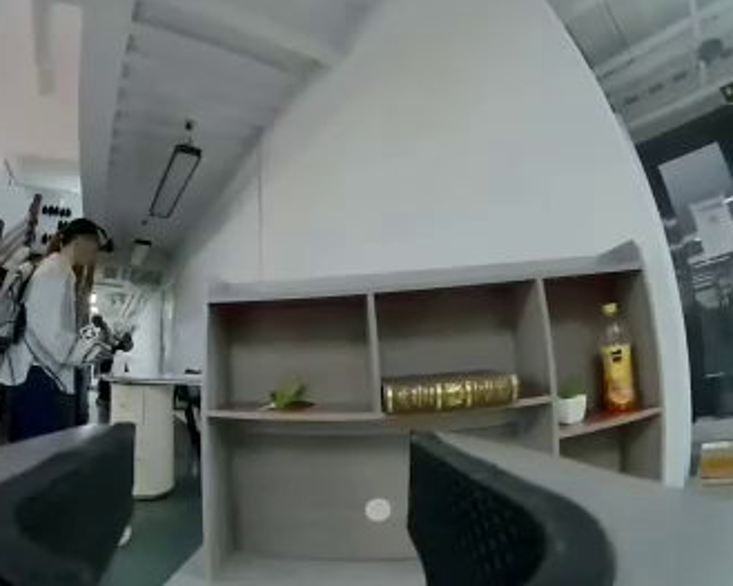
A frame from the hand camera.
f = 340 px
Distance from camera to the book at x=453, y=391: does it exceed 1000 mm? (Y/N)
N.
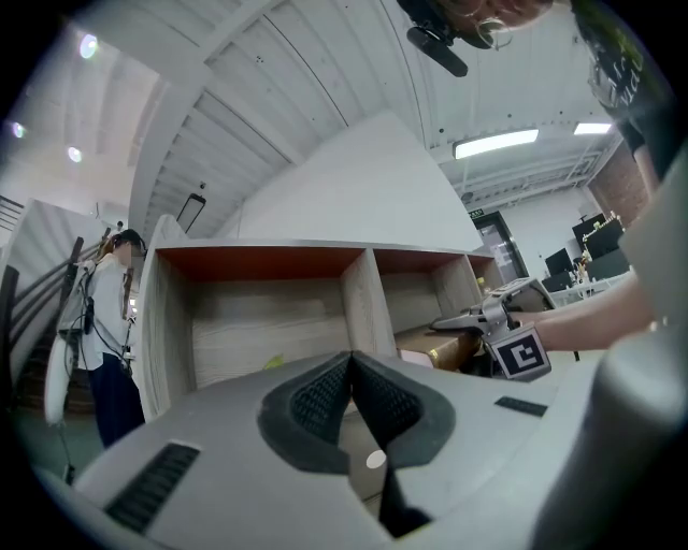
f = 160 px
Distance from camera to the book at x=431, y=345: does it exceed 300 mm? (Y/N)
N.
